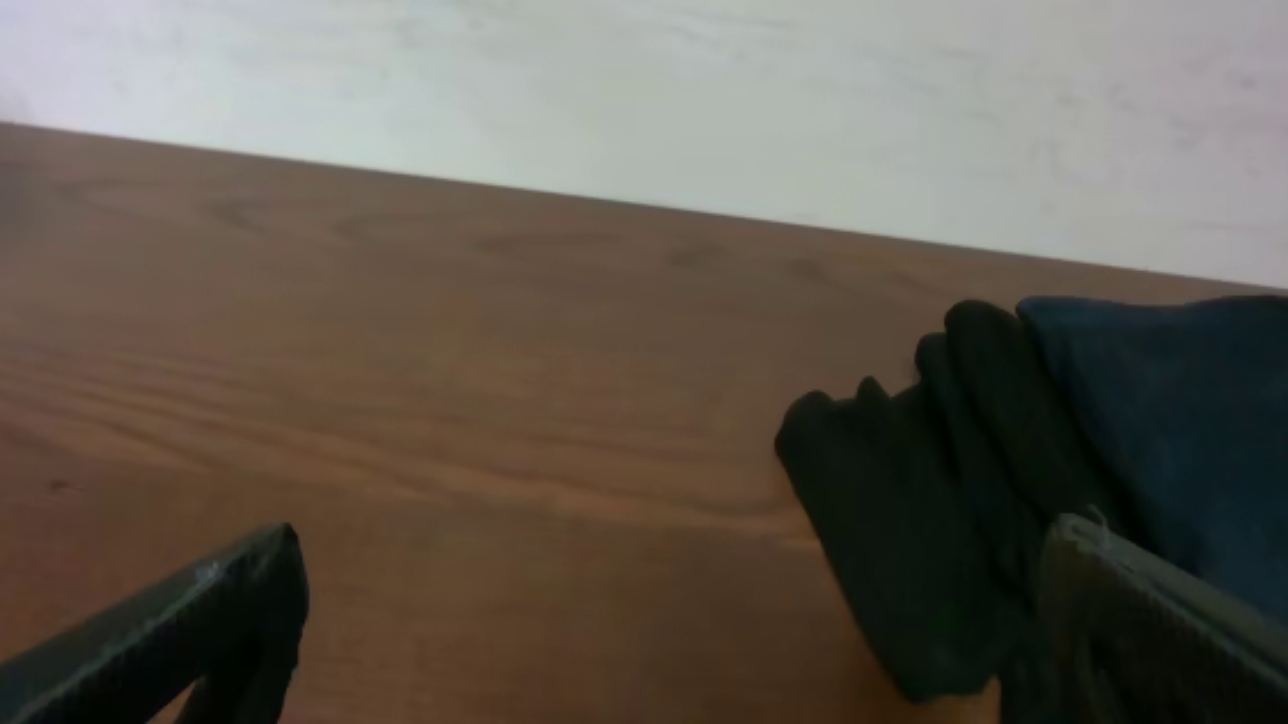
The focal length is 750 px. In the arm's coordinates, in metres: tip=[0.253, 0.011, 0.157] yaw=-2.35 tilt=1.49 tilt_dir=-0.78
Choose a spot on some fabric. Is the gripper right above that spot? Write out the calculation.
Fabric: pixel (1234, 392)
Where the gripper would land: below the picture
Offset right in the picture ~ 0.273 m
Offset up in the picture ~ 0.218 m
Picture right, in the arm's axes = (cos(yaw), sin(yaw)) = (cos(-2.35), sin(-2.35)) = (-0.703, -0.711)
Picture up, in the arm's axes = (-sin(yaw), cos(yaw)) = (0.711, -0.703)
Move = offset right * picture right + offset up * picture up = 0.273 * (-0.703, -0.711) + 0.218 * (0.711, -0.703) = (-0.037, -0.347) m
Goal = tip + move = (0.253, 0.011) + (-0.037, -0.347) = (0.216, -0.336) m
Distance to move = sqrt((-0.037)**2 + (-0.347)**2) = 0.349 m
Lined up (within 0.02 m)? 0.349 >= 0.02, so no
